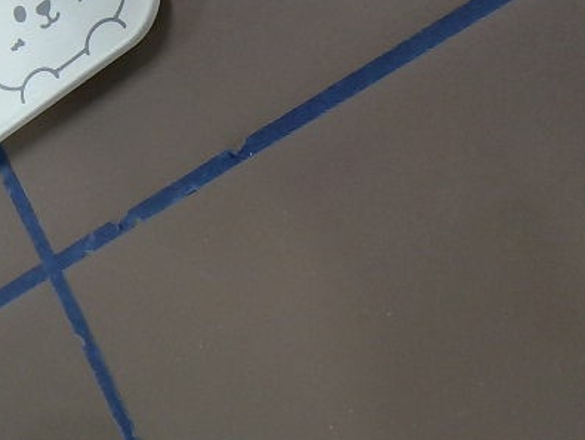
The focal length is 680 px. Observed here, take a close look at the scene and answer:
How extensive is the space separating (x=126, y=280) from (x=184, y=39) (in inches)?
5.27

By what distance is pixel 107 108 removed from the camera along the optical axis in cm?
37.4

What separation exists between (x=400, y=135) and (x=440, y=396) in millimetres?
125

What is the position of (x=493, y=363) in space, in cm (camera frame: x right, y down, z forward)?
(9.3, 6.6, 31.7)

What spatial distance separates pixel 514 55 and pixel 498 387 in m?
0.152

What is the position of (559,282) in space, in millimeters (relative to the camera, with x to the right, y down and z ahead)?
(119, 28, 304)

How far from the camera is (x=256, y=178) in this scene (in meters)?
0.348

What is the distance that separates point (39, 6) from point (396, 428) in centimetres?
29.4

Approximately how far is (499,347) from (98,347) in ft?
0.709

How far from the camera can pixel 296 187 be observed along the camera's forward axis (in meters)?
0.341

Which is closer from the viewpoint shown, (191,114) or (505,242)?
(505,242)

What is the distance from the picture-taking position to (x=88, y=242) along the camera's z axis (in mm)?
386

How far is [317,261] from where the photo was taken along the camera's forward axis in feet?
1.121

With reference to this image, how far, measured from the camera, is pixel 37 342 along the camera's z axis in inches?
15.90

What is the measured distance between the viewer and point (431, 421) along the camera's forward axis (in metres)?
0.330

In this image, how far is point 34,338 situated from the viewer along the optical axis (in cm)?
40.4

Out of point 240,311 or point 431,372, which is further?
point 240,311

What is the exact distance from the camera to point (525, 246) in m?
0.307

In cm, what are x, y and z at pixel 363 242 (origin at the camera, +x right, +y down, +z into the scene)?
(3.5, 1.1, 33.3)

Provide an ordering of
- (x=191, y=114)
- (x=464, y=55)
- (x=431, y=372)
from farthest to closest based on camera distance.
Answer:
(x=191, y=114)
(x=431, y=372)
(x=464, y=55)

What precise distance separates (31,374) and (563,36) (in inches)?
13.29

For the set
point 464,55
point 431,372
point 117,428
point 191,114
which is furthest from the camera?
point 117,428

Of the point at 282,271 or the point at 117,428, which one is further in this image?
the point at 117,428
